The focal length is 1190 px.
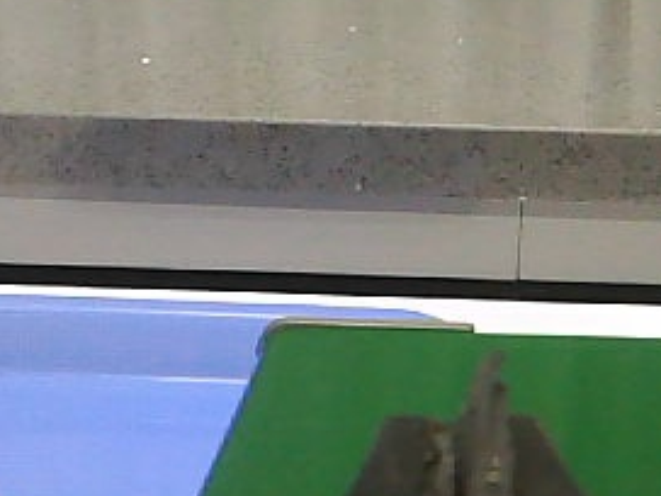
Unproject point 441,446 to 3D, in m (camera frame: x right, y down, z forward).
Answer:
(0.011, 0.019, 0.115)

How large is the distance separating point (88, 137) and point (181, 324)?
0.13m

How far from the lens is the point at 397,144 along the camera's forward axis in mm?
601

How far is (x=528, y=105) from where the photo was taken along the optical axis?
0.62 m

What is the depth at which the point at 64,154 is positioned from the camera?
62.5 cm

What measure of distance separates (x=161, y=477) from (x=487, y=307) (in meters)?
0.21

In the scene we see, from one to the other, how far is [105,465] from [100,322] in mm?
81

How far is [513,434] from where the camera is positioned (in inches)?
4.45

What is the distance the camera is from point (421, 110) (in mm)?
618

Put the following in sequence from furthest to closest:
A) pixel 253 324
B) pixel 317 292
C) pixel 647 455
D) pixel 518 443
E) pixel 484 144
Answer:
pixel 317 292, pixel 484 144, pixel 253 324, pixel 647 455, pixel 518 443

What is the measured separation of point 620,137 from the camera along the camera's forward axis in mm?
582

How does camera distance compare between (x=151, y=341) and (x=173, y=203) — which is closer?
(x=151, y=341)

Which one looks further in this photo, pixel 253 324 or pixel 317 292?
pixel 317 292

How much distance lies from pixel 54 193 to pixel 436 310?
20.6 centimetres

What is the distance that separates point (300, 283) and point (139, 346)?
0.407 ft

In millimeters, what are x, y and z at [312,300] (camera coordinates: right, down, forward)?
(-9, 27, 632)

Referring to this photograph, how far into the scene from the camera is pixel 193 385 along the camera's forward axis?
54.5 centimetres

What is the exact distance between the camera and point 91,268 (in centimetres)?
65.9

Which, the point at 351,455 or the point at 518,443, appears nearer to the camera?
the point at 518,443

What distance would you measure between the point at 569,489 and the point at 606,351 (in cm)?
33.2

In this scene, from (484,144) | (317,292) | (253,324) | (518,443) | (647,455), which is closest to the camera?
(518,443)

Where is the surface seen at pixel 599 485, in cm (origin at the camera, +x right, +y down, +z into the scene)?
(7.9, 7.0, 34.8)

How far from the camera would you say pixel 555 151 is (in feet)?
1.94
